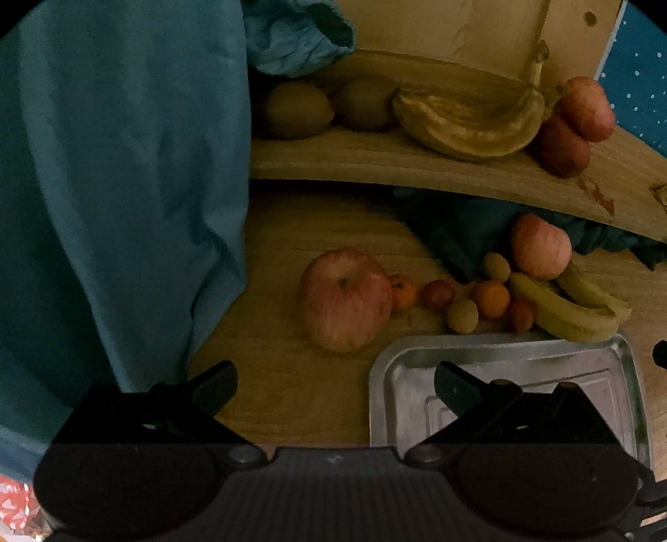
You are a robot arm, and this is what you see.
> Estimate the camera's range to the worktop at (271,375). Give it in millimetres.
202 mm
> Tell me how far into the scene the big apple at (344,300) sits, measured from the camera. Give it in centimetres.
18.0 cm
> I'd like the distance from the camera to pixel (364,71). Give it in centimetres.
22.6 cm
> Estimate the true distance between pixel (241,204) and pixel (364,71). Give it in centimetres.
16.7 cm
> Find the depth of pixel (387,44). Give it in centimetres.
21.9 cm
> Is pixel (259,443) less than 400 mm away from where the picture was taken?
Yes
